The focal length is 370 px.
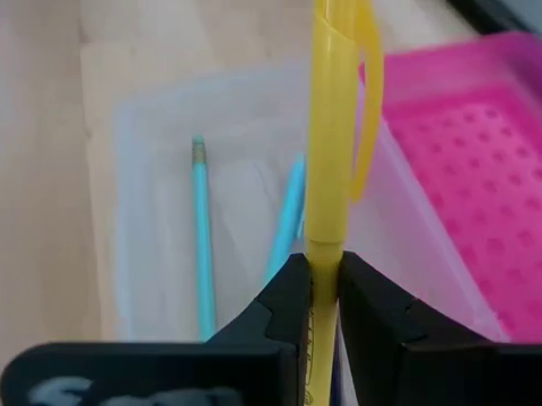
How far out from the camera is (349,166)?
0.089m

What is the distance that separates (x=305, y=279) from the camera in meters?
0.086

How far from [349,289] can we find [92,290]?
0.141 meters

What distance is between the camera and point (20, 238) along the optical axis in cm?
19.3

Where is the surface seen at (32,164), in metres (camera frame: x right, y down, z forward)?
(-0.140, -0.023, 0.219)

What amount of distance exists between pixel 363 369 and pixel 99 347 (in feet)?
0.191

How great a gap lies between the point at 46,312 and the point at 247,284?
9.4cm

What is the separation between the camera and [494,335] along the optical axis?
131mm

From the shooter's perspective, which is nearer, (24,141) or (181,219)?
(181,219)

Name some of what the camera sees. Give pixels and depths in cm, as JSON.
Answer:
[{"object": "yellow pen", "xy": [330, 124], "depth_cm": 8.4}]

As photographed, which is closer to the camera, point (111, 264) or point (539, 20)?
point (111, 264)

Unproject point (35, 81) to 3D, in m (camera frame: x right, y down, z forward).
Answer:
(-0.163, -0.084, 0.258)

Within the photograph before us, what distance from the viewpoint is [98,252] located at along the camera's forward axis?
188 mm

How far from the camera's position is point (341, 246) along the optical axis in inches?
3.76

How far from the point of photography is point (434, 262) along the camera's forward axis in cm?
15.4

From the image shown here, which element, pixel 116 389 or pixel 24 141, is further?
pixel 24 141

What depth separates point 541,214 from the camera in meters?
0.191

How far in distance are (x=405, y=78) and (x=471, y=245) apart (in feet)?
0.367
